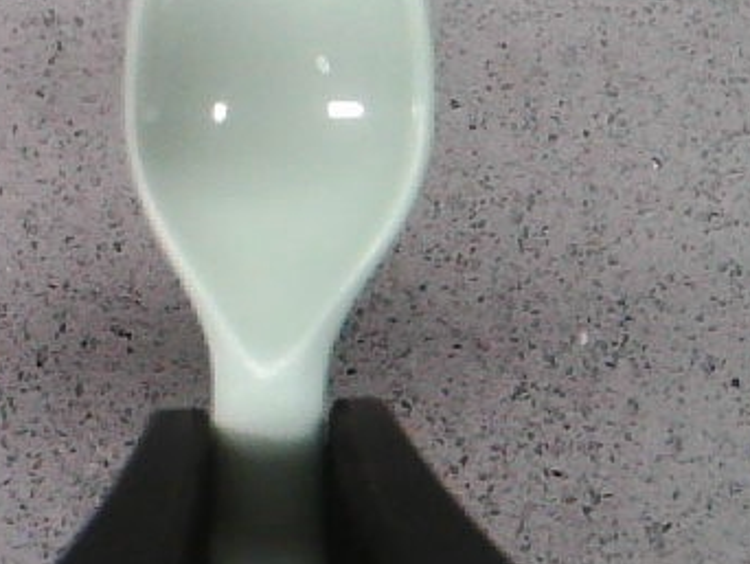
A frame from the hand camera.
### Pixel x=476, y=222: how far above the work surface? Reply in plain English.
Measured up from the work surface, pixel x=476, y=222 is at 0 mm.

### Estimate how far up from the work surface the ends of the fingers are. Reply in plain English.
The tool tip's height over the work surface is 200 mm.

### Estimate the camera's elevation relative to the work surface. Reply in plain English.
The lens's height over the work surface is 324 mm.

